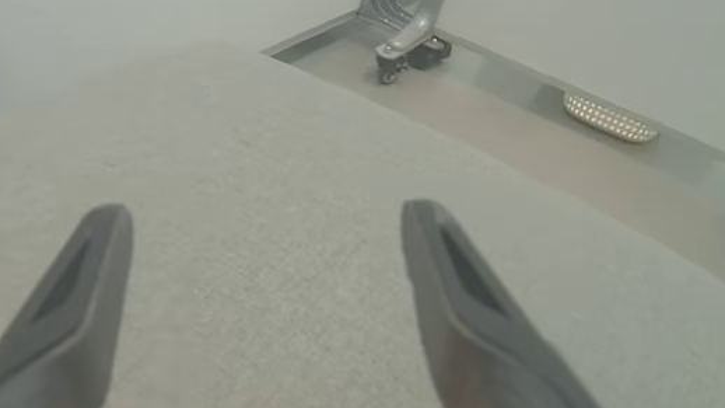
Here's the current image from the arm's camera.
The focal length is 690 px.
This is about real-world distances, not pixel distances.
Query: I want to know how far point [655, 27] is from point [244, 335]. Roughly is fine.
Result: 984 millimeters
Query: Find the difference in distance from the camera, point [209, 13] versus point [244, 335]. Roughly is fine.
Result: 704 millimeters
Query: Find the depth of point [699, 0]. Roughly is fine.
Result: 1048 millimeters
Query: Estimate the real-world distance between point [503, 314] and point [648, 297]. Roughly is fine.
Result: 386 millimeters
Query: Tell me how far into the scene point [648, 297] sits, measured from the camera. Roughly is fine.
Result: 436 millimeters
Query: depth from camera for point [655, 27]
Roughly is fine.
Result: 1089 millimeters
Query: Which object lies further away from the lens, point [153, 138] or point [503, 314]?
Result: point [153, 138]
